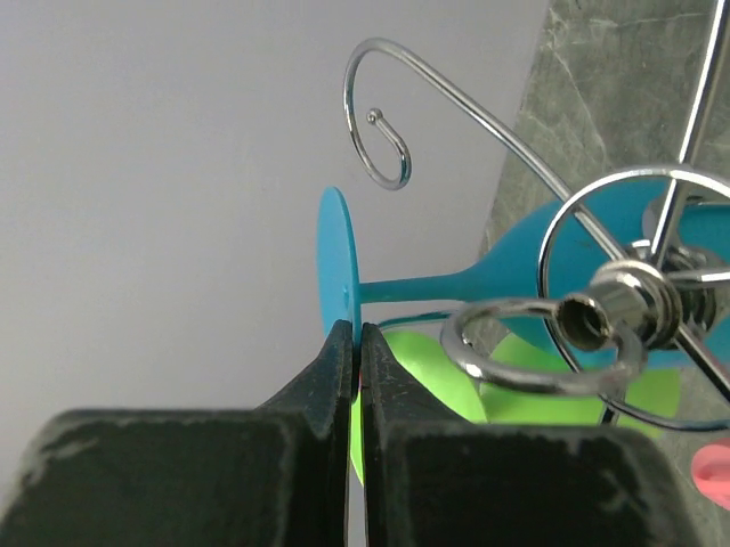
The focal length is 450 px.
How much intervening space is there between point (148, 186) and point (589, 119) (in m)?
0.430

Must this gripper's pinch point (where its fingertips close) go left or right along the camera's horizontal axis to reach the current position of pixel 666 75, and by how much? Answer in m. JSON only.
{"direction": "right", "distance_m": 0.256}

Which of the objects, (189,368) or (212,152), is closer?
(212,152)

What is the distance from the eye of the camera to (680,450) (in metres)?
0.420

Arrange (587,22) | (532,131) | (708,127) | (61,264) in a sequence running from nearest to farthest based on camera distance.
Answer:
(708,127)
(61,264)
(587,22)
(532,131)

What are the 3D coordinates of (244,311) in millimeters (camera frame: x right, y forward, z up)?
(-137, 515, -41)

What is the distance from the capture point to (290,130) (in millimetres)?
426

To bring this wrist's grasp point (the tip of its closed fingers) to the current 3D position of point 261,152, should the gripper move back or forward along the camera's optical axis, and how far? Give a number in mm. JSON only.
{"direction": "forward", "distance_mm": 275}

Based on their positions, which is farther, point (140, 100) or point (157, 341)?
point (157, 341)

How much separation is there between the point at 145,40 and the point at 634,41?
0.413 m

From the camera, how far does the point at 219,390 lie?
1.845 feet

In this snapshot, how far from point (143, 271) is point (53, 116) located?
155mm

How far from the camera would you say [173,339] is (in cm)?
49.3

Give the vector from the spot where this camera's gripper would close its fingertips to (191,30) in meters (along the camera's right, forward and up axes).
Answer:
(-0.137, 0.197, 0.212)

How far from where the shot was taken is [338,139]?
45.3 centimetres

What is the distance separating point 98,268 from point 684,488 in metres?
0.595

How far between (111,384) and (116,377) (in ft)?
0.036

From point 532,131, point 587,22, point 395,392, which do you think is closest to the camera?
point 395,392

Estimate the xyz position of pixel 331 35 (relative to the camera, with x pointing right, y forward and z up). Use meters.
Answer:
(-0.029, 0.394, 0.214)

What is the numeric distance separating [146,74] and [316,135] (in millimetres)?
155

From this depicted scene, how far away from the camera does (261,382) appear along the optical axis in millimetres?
588

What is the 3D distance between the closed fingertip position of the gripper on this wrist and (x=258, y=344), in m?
0.428

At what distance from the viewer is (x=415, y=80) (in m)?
0.452

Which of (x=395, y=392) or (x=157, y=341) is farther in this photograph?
(x=157, y=341)

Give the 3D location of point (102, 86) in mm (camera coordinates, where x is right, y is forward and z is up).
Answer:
(-203, 342, 147)

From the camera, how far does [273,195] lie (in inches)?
17.88

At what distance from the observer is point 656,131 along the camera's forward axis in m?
0.390
